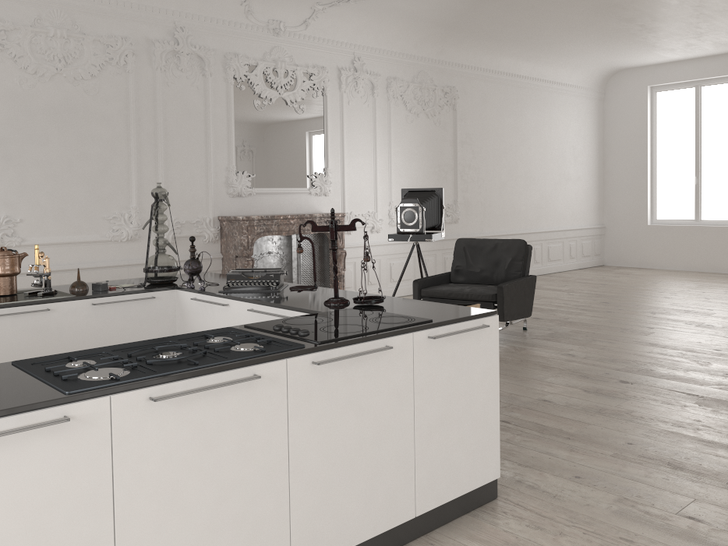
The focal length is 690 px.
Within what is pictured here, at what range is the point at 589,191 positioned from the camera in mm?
13266

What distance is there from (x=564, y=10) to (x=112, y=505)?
854 cm

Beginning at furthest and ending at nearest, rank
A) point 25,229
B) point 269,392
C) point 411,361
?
point 25,229 → point 411,361 → point 269,392

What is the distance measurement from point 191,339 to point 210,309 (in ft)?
4.55

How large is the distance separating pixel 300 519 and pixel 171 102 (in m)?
5.82

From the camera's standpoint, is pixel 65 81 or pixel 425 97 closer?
pixel 65 81

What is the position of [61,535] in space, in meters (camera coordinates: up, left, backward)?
(-0.71, 0.82, -1.93)

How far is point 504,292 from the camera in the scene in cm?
646

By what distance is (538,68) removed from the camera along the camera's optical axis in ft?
38.5

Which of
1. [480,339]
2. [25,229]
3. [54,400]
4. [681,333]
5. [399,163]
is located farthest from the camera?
[399,163]

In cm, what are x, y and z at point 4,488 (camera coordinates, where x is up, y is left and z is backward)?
(-55, 93, -182)

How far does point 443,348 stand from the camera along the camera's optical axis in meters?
2.96

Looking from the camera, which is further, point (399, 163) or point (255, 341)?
point (399, 163)

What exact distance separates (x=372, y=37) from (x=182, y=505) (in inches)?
315

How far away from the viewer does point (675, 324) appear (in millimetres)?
7504

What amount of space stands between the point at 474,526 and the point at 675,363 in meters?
3.50

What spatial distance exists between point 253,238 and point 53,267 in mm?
2043

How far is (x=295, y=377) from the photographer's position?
95.9 inches

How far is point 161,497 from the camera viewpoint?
212 centimetres

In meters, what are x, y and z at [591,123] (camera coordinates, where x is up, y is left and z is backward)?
(2.90, -4.42, -13.19)

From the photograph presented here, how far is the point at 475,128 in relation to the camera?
1080 centimetres

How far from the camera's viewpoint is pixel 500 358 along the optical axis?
607 cm

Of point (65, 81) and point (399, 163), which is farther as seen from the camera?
point (399, 163)
